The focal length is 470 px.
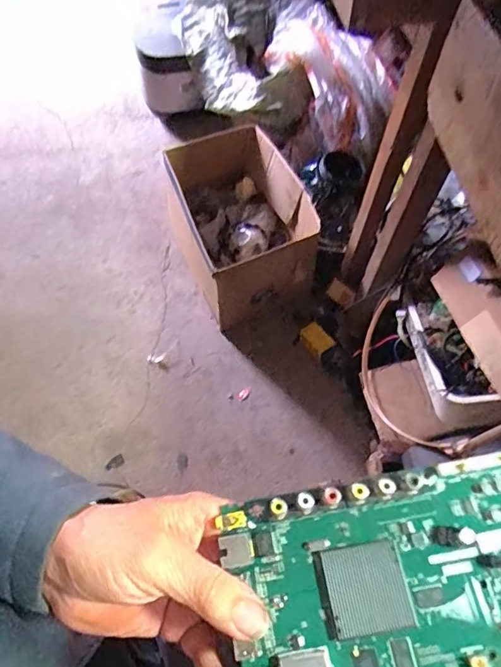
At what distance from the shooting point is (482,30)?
0.465 meters

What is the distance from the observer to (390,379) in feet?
2.890

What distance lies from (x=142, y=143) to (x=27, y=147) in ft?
1.124

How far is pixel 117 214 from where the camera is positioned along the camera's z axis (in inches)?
51.90

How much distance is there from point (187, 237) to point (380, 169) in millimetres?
581

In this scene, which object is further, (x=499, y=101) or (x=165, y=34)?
(x=165, y=34)

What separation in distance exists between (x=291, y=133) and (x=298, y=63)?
6.79 inches

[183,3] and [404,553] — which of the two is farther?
[183,3]

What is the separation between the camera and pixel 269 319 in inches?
43.47

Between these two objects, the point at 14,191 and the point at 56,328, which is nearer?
the point at 56,328

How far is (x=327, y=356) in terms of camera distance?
1080mm

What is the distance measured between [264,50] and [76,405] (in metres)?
1.078

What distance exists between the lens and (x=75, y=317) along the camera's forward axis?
114.5cm

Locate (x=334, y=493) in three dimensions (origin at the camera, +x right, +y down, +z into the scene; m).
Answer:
(0.043, 0.082, 0.240)

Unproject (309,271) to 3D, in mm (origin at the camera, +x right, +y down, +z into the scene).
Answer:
(131, -138, 1042)

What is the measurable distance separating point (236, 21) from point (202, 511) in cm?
148.8

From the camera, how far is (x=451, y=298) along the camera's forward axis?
771 millimetres

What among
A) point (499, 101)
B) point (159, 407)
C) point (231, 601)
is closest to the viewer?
point (231, 601)

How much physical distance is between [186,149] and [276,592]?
1.027 meters

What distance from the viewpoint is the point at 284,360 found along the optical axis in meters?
1.105

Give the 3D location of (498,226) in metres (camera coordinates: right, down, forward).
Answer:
(0.246, -0.106, 0.465)

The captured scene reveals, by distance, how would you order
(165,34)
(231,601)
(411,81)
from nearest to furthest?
(231,601)
(411,81)
(165,34)

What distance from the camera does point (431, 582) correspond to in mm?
236
